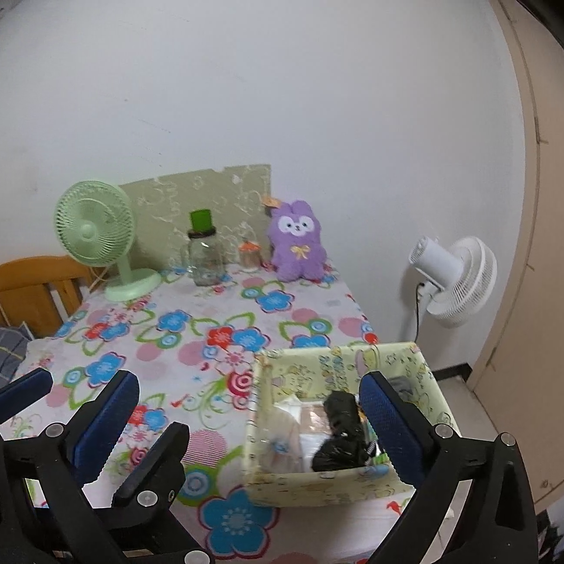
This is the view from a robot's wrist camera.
If the camera were centred on the white fan at x=454, y=278 and should pan to centre the green desk fan at x=98, y=233, which pan direction would be an error, right or left?
1) right
2) left
-> 1
From the camera's view, which side of the white fan at x=454, y=278 should you push, right or left, to slide it toward the purple plush bunny?
1) right
2) left
-> 1
Is it true or false that the green desk fan at x=98, y=233 lies on the side of the purple plush bunny opposite the left?
1) false
2) true
-> 1
What sign is the wooden headboard at x=29, y=291's horizontal offset from centre if rightward counts as positive, negative or positive?
1) positive
2) negative
-> 2
